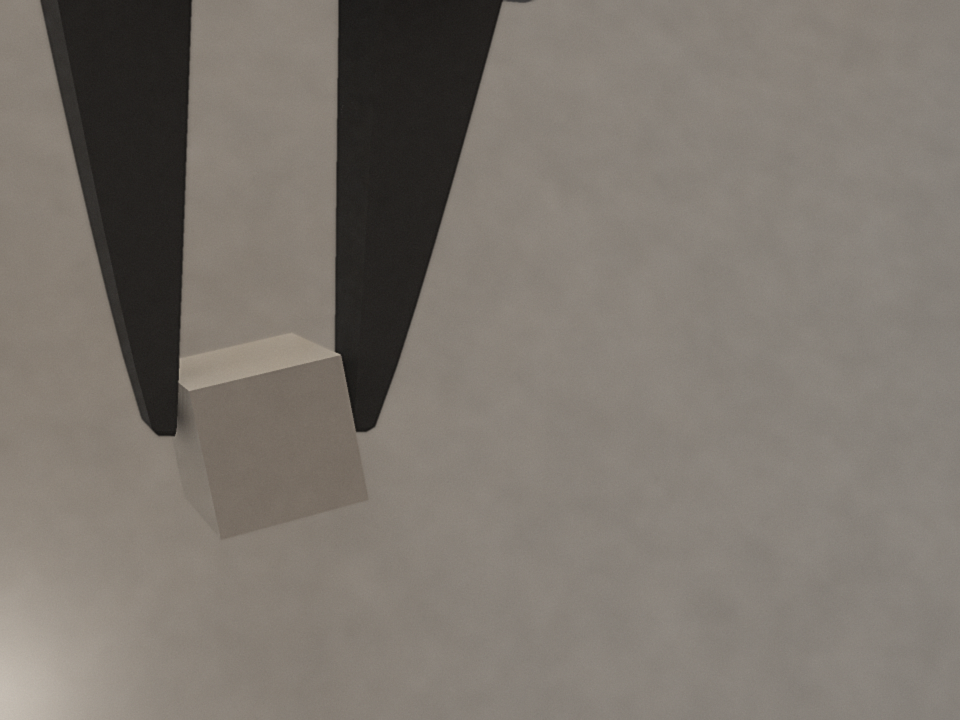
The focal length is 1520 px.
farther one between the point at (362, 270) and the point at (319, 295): point at (319, 295)
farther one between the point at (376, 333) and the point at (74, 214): point at (74, 214)
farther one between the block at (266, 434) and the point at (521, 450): point at (521, 450)
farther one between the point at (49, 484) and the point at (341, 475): point at (49, 484)
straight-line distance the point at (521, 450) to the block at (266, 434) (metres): 1.09
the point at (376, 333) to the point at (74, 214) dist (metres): 1.16
